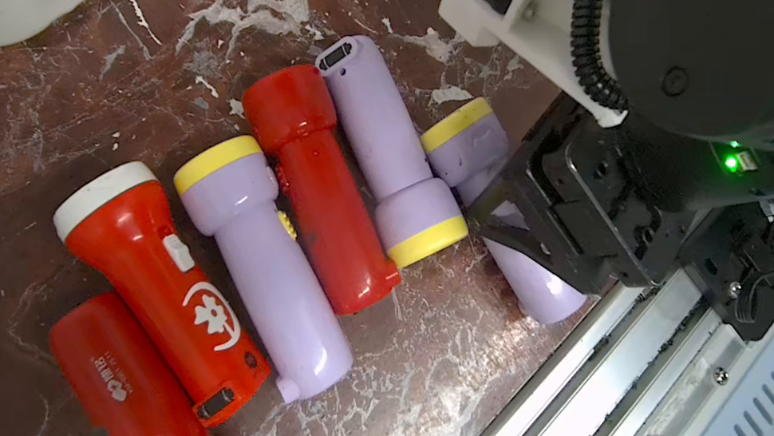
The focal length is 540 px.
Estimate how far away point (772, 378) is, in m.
0.341
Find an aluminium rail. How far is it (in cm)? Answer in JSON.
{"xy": [519, 433], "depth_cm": 30.2}
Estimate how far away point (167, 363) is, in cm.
24.5
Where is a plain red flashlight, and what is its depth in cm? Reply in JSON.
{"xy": [321, 184], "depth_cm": 27.3}
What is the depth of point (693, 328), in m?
0.342
